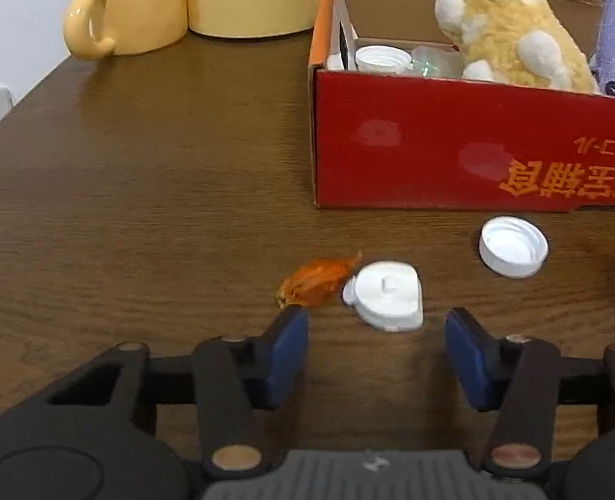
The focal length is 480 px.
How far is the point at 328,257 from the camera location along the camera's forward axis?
206 millimetres

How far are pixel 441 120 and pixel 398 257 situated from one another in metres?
0.062

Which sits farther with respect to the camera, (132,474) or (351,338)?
(351,338)

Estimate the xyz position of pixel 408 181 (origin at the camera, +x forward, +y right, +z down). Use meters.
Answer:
(0.211, 0.046, -0.031)

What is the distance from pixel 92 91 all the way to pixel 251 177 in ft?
0.615

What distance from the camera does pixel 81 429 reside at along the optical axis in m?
0.068

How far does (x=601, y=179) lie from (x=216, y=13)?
345 millimetres

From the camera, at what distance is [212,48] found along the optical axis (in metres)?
0.387

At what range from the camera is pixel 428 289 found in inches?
7.50

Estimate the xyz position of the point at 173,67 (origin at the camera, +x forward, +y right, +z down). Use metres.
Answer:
(0.363, -0.114, -0.146)

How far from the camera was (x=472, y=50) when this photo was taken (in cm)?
19.7

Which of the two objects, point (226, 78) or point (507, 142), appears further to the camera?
point (226, 78)

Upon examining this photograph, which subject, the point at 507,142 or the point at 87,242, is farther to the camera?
the point at 87,242

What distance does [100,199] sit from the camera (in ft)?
0.783

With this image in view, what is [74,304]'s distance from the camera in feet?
0.618

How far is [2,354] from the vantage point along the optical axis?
0.549 ft

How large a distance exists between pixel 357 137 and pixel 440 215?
59mm

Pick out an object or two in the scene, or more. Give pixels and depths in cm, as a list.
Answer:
- orange crumpled scrap (314, 282): 18.2 cm
- round white bottle cap (513, 247): 19.5 cm
- yellow mug (132, 4): 35.6 cm
- yellow plush toy (509, 30): 18.2 cm
- brown table (126, 190): 24.4 cm
- white flip-top cap (385, 295): 17.7 cm
